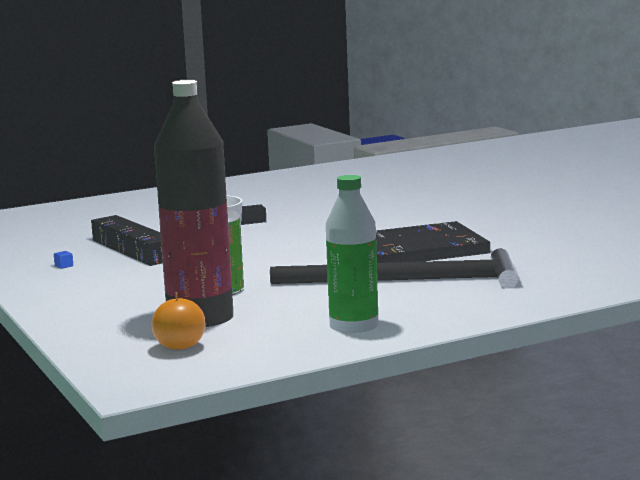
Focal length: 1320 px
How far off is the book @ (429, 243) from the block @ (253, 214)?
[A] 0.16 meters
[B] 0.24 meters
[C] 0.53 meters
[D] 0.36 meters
[D] 0.36 meters
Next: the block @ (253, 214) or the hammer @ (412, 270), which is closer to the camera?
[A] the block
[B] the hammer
[B] the hammer
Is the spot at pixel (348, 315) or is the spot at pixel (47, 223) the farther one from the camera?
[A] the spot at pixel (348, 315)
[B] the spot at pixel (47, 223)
[B] the spot at pixel (47, 223)
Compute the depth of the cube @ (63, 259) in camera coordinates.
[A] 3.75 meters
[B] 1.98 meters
[B] 1.98 meters
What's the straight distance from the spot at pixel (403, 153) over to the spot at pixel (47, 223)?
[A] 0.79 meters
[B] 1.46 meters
[A] 0.79 meters
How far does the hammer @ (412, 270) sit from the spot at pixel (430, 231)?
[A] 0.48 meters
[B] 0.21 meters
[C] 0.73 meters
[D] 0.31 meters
[B] 0.21 meters
